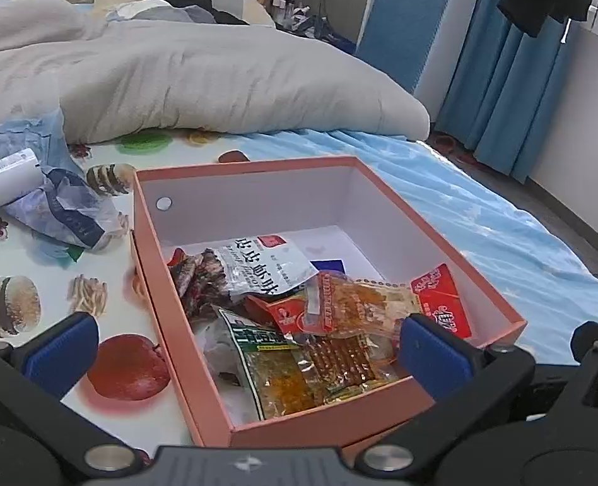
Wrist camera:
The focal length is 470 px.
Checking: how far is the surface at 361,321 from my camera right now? 46.9 cm
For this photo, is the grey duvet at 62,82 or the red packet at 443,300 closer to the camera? the red packet
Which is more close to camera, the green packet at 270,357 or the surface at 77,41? the green packet at 270,357
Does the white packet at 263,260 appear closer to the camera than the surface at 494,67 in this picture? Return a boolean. true
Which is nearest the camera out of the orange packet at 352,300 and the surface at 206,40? the orange packet at 352,300
